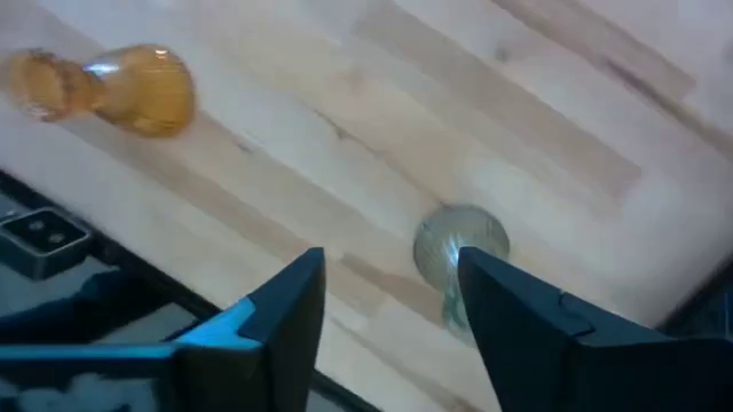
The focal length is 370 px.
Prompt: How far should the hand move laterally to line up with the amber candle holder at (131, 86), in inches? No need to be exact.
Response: left: 6in

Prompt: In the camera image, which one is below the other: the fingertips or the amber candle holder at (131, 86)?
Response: the fingertips

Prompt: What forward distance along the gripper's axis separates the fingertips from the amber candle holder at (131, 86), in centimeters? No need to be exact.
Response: approx. 15cm

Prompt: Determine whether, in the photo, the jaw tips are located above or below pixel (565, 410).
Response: above

